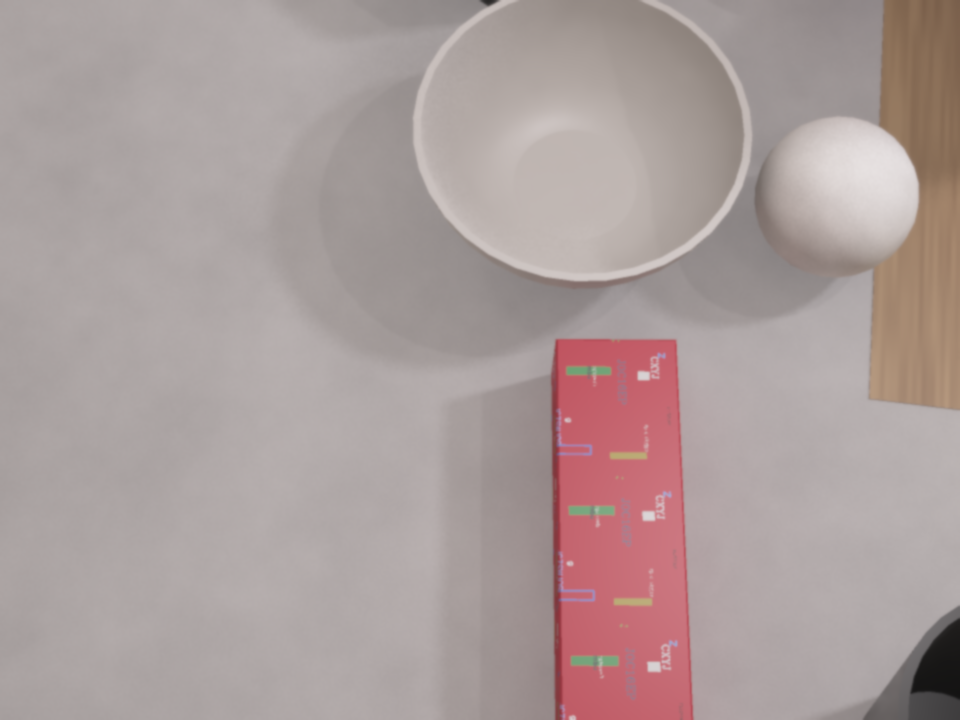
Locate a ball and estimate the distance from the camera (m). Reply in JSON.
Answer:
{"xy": [836, 197], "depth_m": 0.547}

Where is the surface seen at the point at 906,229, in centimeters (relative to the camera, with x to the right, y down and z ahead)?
(16.3, -5.0, 56.2)

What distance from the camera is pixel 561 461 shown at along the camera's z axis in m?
0.532

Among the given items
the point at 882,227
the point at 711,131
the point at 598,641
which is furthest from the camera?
the point at 711,131

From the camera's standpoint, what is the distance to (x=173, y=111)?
62.8 centimetres

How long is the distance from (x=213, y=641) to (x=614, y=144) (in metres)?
0.260

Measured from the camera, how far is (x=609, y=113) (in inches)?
24.42

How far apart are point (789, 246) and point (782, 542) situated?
0.113 m

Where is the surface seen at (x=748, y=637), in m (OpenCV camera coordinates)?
(0.100, 0.103, 0.547)

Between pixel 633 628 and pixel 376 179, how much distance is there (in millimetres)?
222

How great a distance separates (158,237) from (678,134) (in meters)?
0.219

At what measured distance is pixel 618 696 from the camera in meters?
0.502

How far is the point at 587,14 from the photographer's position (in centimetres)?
60.0

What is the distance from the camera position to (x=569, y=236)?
60.2cm

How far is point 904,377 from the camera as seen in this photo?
0.584m

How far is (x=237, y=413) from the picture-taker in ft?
1.898

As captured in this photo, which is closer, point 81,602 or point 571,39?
point 81,602

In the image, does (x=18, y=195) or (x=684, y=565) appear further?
(x=18, y=195)
